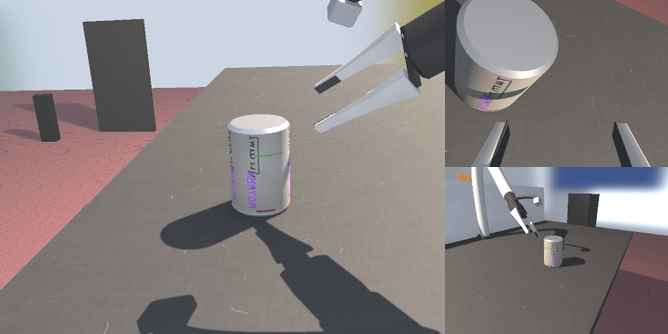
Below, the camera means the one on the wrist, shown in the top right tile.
The TCP must translate sideways to align with the can seen at (501, 51), by 0.040 m to the left.
